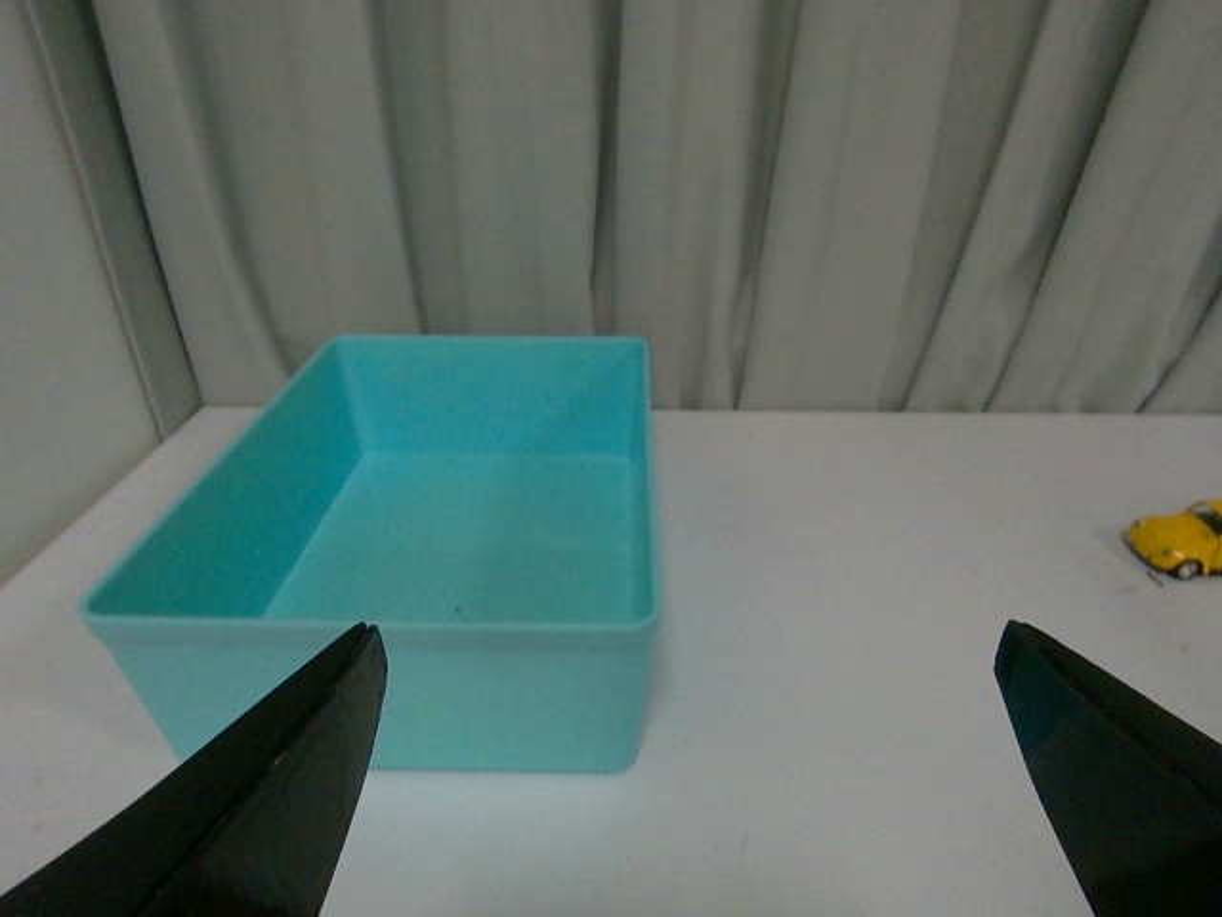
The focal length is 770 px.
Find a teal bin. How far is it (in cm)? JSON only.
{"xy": [411, 547], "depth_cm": 52.3}
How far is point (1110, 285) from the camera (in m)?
0.60
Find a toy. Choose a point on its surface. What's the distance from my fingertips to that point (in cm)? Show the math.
Where the fingertips would meet: at (677, 630), depth ≈ 10.2 cm
Toy: at (1184, 539), depth ≈ 50.1 cm
Forward = object depth − fingertip depth = 50.1 − 10.2 = 39.9 cm
Right of the fingertips ≈ 37.2 cm
Down from the fingertips ≈ 2.5 cm
Straight-line distance = √(forward² + right² + down²) = √(39.9² + 37.2² + 2.5²) = 54.6 cm
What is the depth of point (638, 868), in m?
0.34
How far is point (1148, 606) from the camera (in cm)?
48.9
